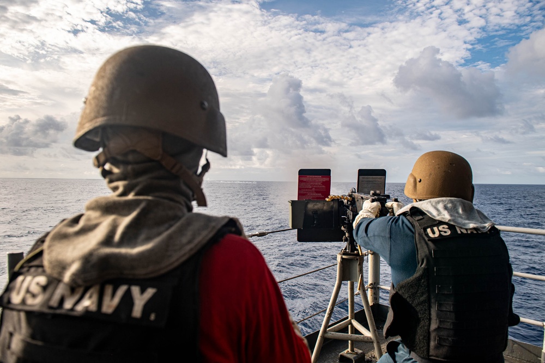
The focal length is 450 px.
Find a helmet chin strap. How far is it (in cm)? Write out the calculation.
Location: (156, 153)
Opposite edges: (113, 139), (202, 179)
Size in the image = √((202 - 113)² + (179 - 139)²) = 98 px
Physical size ≈ 17.5 cm
Distance = focal length · physical size / size in the image = 450 · 17.5 / 98 = 80.4 cm
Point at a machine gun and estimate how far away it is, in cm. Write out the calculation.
Location: (332, 216)
Opposite edges: (291, 227), (397, 200)
Size in the image = √((397 - 291)² + (227 - 200)²) = 109 px
Physical size ≈ 39.6 cm
Distance = focal length · physical size / size in the image = 450 · 39.6 / 109 = 163.5 cm
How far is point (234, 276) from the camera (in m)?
0.708
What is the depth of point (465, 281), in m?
1.175
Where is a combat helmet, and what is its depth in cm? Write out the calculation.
Location: (153, 107)
Opposite edges: (90, 90), (225, 128)
Size in the image = √((225 - 90)² + (128 - 90)²) = 140 px
Physical size ≈ 26.6 cm
Distance = focal length · physical size / size in the image = 450 · 26.6 / 140 = 85.5 cm
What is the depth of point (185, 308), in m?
0.683
